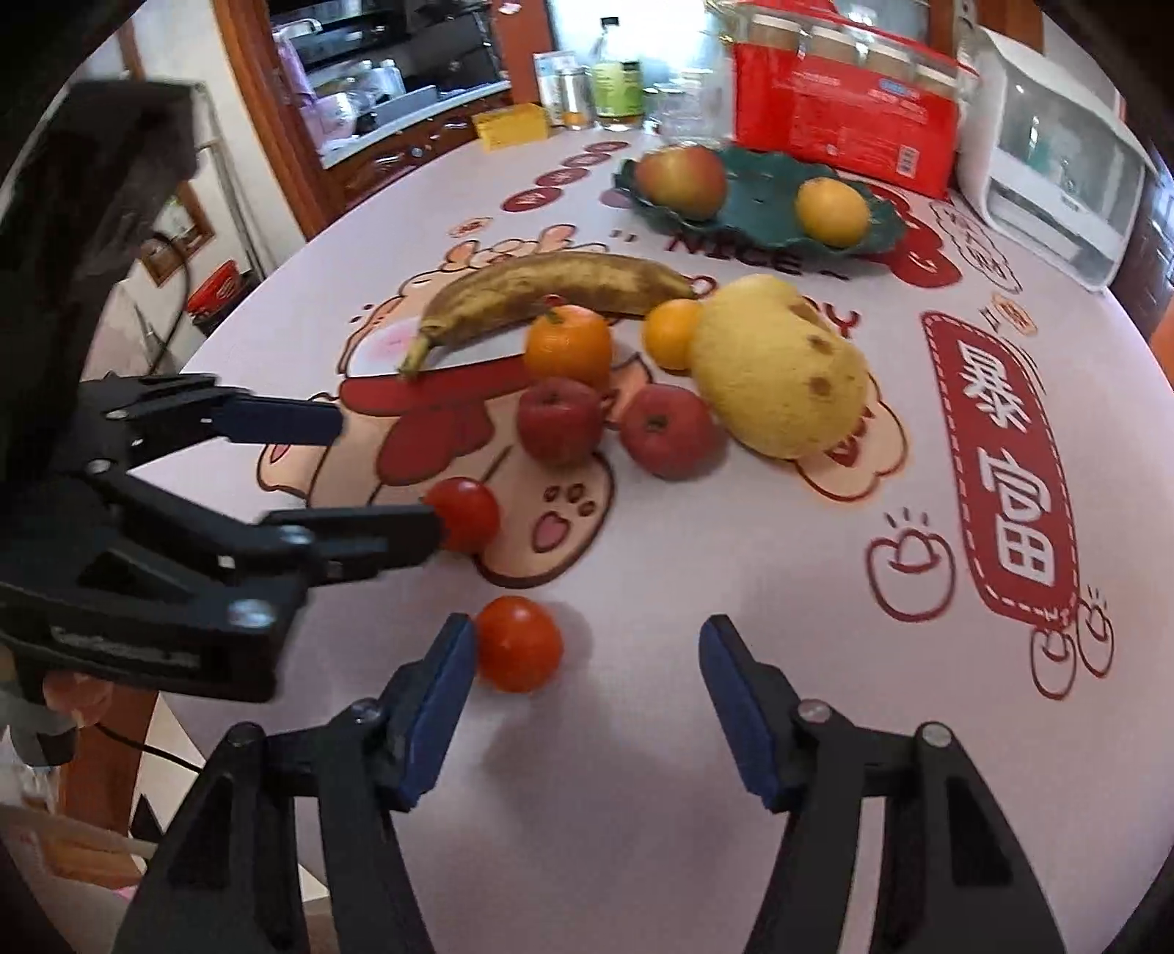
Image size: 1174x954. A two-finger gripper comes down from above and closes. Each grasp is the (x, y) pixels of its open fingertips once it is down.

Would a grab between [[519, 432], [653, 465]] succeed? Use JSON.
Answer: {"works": false, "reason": "blocked"}

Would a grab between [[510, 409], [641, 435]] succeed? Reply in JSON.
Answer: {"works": false, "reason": "blocked"}

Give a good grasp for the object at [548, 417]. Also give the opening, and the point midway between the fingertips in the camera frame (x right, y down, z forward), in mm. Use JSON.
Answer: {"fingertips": [[511, 403], [616, 489]], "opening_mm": 66, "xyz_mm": [-12, -25, 178]}

